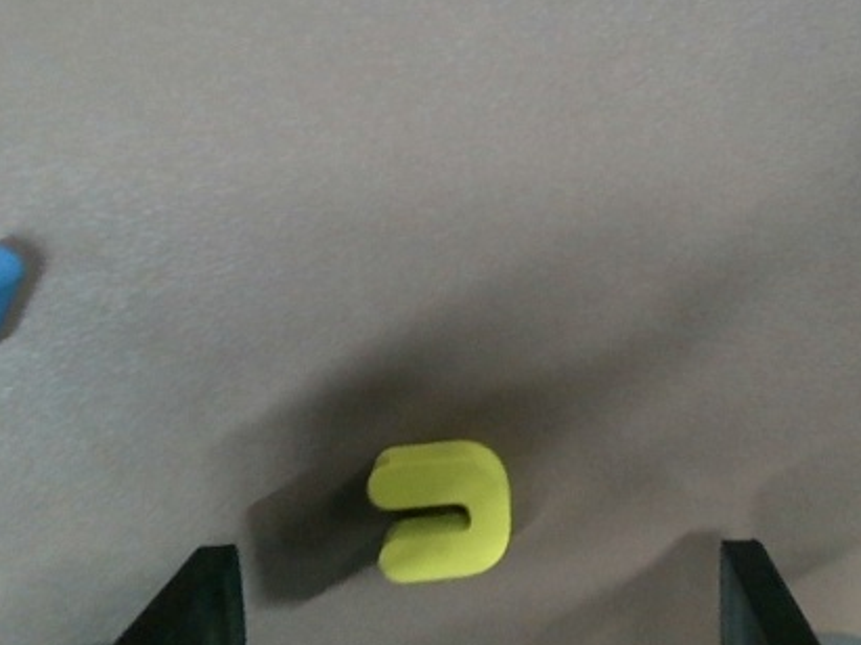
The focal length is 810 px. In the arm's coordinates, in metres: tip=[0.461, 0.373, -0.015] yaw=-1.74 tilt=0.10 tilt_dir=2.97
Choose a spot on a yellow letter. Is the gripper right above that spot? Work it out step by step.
Yellow letter: pixel (443, 512)
Going straight down, the gripper lands at: (483, 553)
Offset right in the picture: about -0.006 m
Offset up in the picture: about 0.016 m
Picture right, in the arm's axes = (cos(yaw), sin(yaw)) = (cos(-1.74), sin(-1.74)) = (-0.168, -0.986)
Picture up, in the arm's axes = (-sin(yaw), cos(yaw)) = (0.986, -0.168)
Move = offset right * picture right + offset up * picture up = -0.006 * (-0.168, -0.986) + 0.016 * (0.986, -0.168) = (0.017, 0.003) m
Target = tip + move = (0.461, 0.373) + (0.017, 0.003) = (0.478, 0.376) m
Length of the move = sqrt(0.017^2 + 0.003^2) = 0.017 m
Lined up (within 0.02 m)? 0.017 < 0.02, so yes
